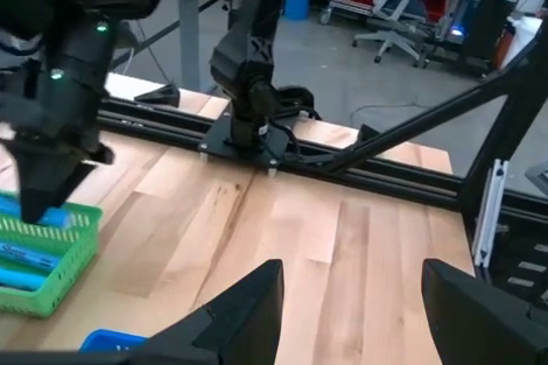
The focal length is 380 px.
the green tray @ (x=18, y=259) left-right offset relative to the gripper ... Left: 32.0 centimetres
lens-to-green tray @ (x=18, y=259) distance ... 38.0 centimetres
